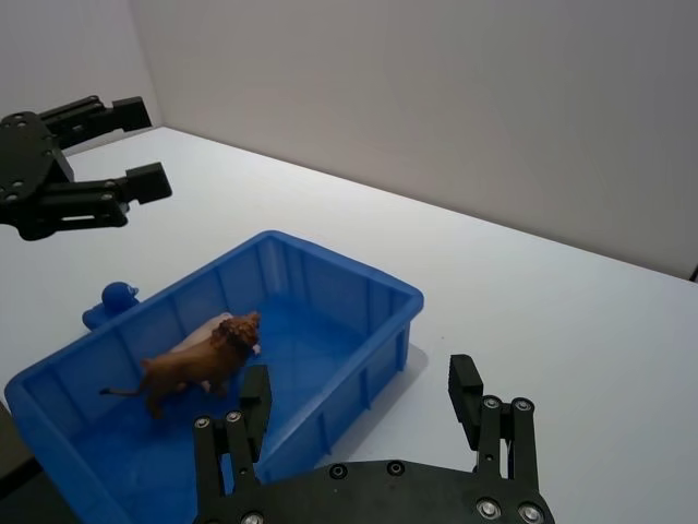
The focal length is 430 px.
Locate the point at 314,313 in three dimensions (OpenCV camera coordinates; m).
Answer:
(-0.032, 0.050, 0.418)

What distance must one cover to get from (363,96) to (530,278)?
327 millimetres

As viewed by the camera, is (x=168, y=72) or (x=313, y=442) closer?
(x=313, y=442)

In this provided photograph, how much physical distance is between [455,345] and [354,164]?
1.193ft

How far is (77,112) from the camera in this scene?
25.8 centimetres

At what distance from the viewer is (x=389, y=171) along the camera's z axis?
2.043 feet

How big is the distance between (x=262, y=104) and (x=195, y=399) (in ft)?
1.75

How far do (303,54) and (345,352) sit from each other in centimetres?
45.1

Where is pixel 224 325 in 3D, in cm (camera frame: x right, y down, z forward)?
(-9.1, 4.7, 31.7)

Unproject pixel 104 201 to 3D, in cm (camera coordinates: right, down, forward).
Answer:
(-12.1, -3.1, 21.3)

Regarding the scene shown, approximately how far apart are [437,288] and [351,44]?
1.130ft

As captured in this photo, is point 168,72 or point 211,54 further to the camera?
point 168,72

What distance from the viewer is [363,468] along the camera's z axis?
112mm

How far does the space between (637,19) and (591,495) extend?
38.7 centimetres

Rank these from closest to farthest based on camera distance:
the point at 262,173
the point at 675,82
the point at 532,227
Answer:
the point at 675,82 < the point at 532,227 < the point at 262,173

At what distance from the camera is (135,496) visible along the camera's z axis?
282 mm

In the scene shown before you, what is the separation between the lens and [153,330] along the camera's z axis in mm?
345

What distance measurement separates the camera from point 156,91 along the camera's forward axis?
90.3 cm

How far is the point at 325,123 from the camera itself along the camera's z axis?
0.65m

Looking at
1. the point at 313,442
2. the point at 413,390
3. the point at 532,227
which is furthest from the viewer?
the point at 532,227

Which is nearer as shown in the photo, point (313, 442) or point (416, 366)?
point (313, 442)

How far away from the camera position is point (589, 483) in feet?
0.91

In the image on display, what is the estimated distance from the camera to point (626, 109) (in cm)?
40.7
